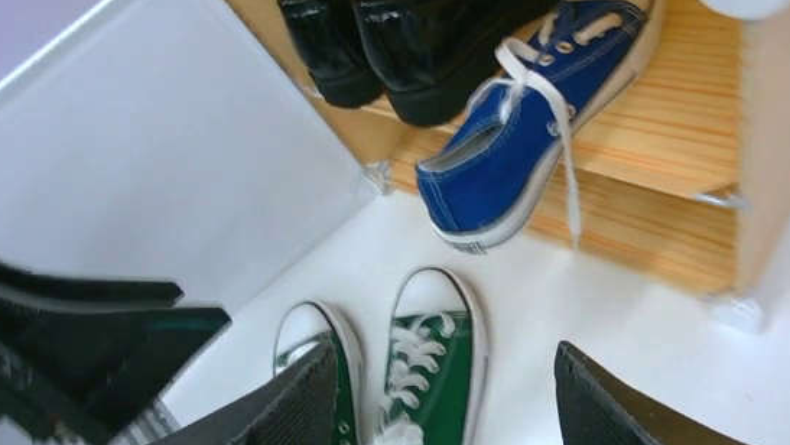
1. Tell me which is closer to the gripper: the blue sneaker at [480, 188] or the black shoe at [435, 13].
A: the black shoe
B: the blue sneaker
B: the blue sneaker
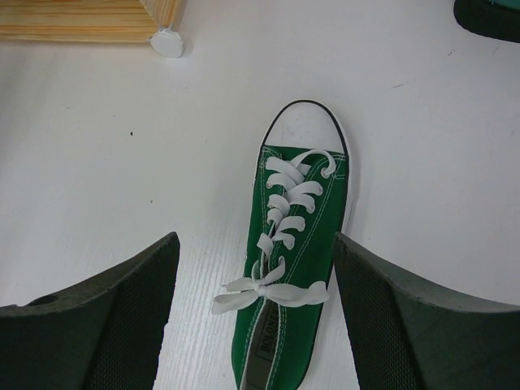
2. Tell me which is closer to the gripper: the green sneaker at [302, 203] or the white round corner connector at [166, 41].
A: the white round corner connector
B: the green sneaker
B: the green sneaker
